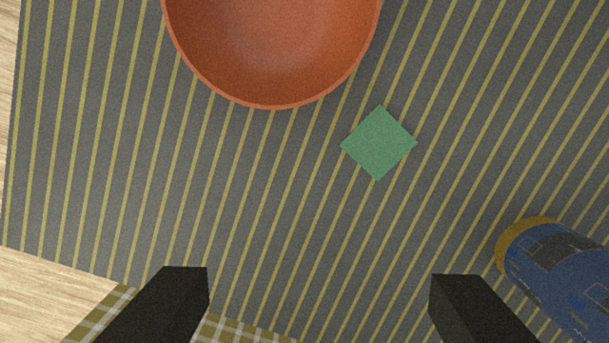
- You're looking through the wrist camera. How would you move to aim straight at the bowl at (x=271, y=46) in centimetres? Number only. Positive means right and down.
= [-3.9, -9.3]
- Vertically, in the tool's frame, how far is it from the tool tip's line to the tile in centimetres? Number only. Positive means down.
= -1.5
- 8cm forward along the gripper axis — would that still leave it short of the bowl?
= yes
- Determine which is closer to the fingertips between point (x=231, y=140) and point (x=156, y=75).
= point (x=231, y=140)
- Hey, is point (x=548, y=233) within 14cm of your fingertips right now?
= no
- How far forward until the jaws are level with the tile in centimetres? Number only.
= 18.4
